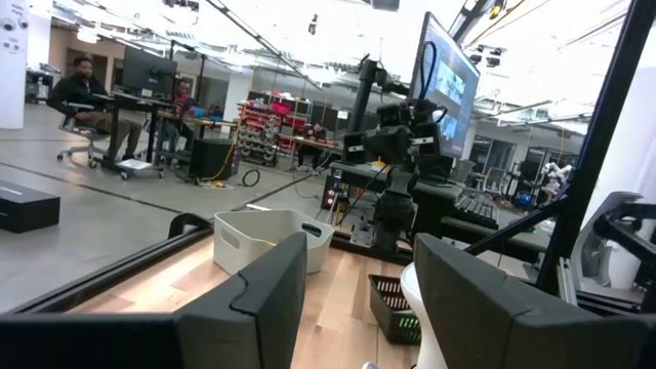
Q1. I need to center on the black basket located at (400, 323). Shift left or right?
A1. Right.

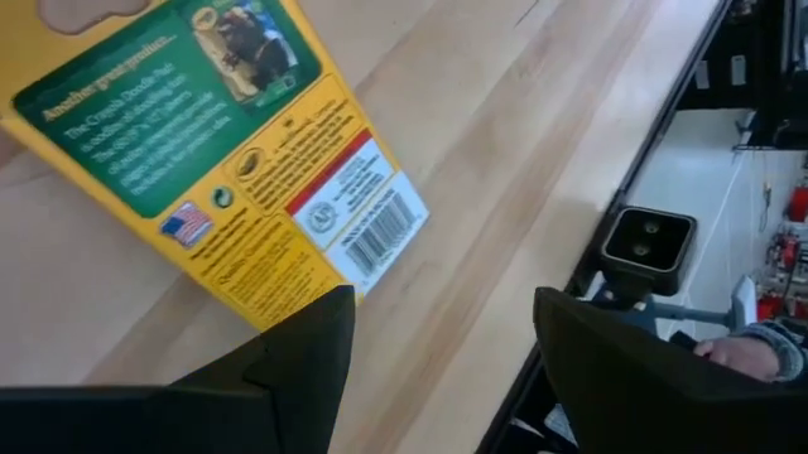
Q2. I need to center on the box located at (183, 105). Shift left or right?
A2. Left.

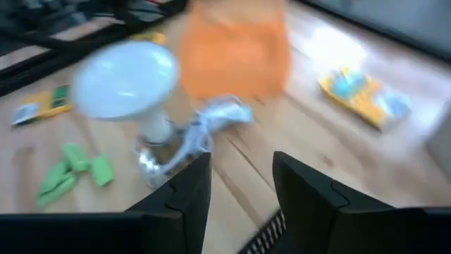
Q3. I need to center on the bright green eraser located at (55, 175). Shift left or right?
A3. Left.

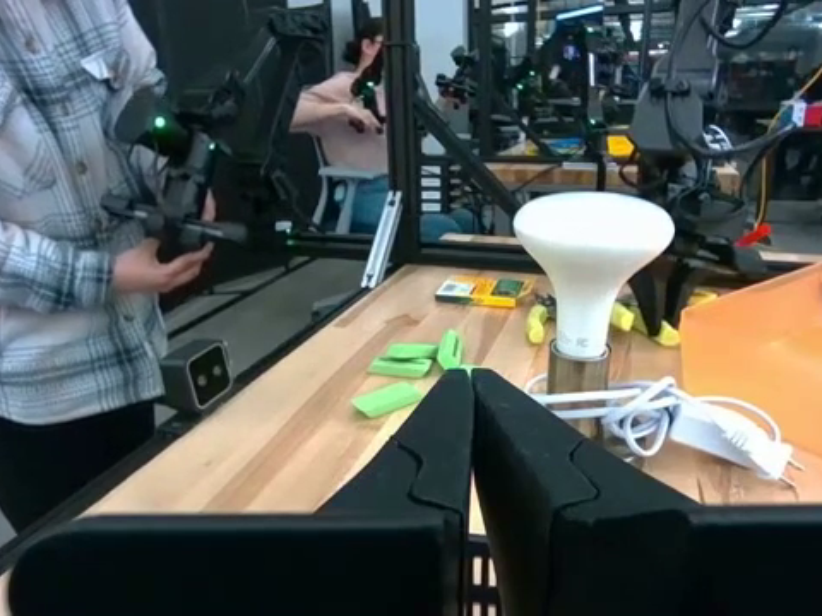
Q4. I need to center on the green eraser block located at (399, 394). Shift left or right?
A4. Left.

